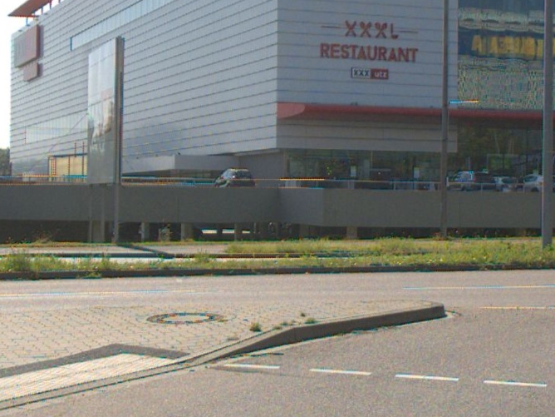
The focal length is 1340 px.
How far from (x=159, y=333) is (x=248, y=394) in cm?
287

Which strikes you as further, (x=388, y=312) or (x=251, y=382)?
(x=388, y=312)

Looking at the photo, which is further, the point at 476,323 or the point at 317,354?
the point at 476,323

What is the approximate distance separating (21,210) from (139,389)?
41977 millimetres

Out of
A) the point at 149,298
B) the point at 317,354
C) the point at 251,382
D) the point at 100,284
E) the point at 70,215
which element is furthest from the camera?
the point at 70,215

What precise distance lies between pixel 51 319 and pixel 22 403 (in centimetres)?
396

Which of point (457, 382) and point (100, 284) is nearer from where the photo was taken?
point (457, 382)

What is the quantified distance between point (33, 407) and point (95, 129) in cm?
3539

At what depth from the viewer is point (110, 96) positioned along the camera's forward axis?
41.9m

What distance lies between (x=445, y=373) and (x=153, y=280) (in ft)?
32.6

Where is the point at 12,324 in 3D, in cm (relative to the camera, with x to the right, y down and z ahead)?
(-254, 105, 1288)

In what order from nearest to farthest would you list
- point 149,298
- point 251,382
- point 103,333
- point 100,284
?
point 251,382
point 103,333
point 149,298
point 100,284

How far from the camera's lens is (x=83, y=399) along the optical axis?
9.19 meters

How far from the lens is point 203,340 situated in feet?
38.9

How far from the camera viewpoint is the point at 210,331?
1223cm

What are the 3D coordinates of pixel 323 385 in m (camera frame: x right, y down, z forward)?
(0.34, 1.26, 10.02)

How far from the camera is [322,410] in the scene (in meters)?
8.97

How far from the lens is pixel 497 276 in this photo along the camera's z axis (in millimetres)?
21214

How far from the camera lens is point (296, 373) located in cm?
1048

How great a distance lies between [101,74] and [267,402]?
34.9 metres

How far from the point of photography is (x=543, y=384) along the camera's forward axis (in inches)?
400

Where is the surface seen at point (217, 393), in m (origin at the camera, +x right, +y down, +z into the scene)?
(-0.43, 1.25, 9.58)

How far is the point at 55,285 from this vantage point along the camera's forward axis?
754 inches
